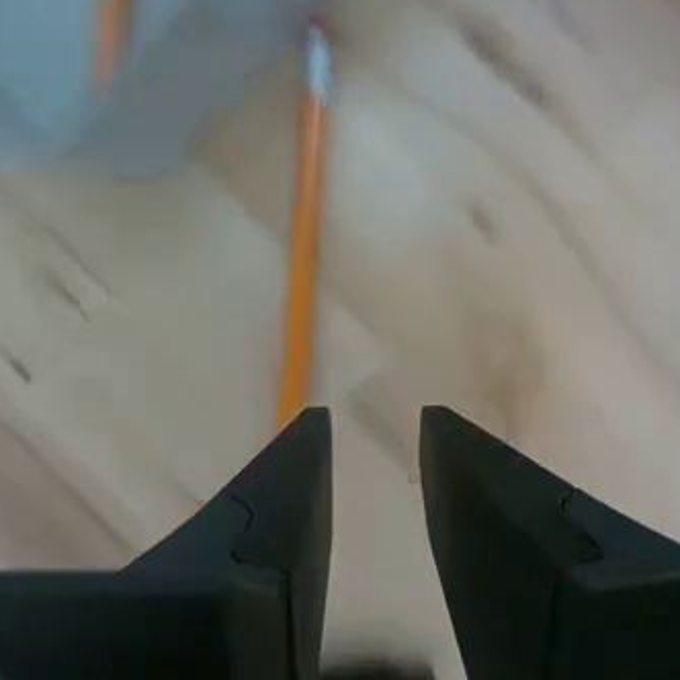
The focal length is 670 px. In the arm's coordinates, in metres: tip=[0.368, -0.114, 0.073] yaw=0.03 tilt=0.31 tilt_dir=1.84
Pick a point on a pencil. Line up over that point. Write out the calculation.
Pencil: at (300, 250)
Where the gripper would land: (372, 363)
Error right in the image ~ -0.021 m
Error up in the image ~ 0.033 m
Image right, in the arm's axes = (cos(yaw), sin(yaw)) = (cos(0.03), sin(0.03)) = (1.000, 0.030)
Image up, in the arm's axes = (-sin(yaw), cos(yaw)) = (-0.030, 1.000)
Move = error right * image right + error up * image up = -0.021 * (1.000, 0.030) + 0.033 * (-0.030, 1.000) = (-0.022, 0.032) m
Goal = tip + move = (0.368, -0.114) + (-0.022, 0.032) = (0.346, -0.082) m
Length of the move = sqrt((-0.022)**2 + 0.032**2) = 0.039 m
Lined up before moving (within 0.02 m)? 0.039 >= 0.02, so no
